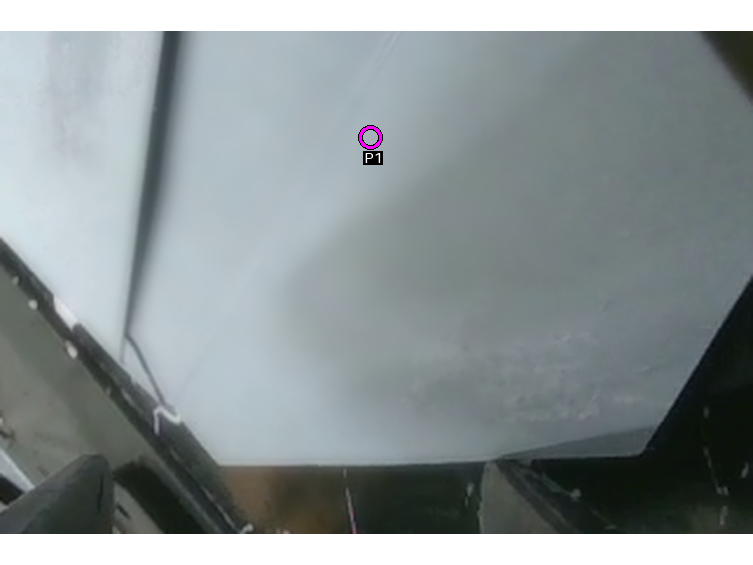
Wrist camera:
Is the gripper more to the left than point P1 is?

Yes.

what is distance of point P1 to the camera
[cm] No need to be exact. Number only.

12

